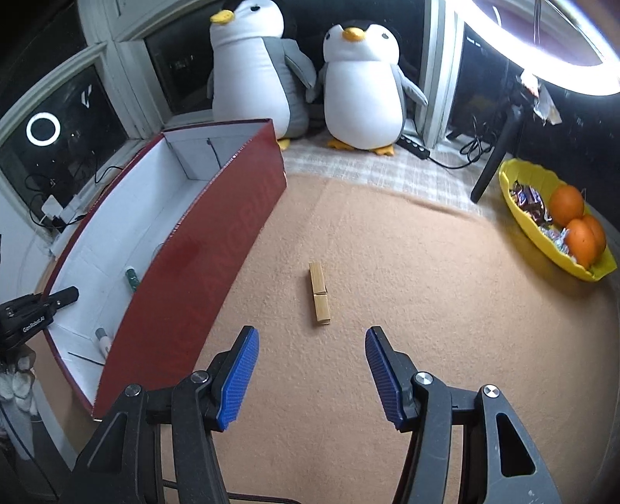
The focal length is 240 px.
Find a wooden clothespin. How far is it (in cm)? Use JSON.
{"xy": [319, 291], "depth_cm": 21.4}
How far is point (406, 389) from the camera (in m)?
0.069
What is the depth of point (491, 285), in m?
0.209
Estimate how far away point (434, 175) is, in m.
0.300
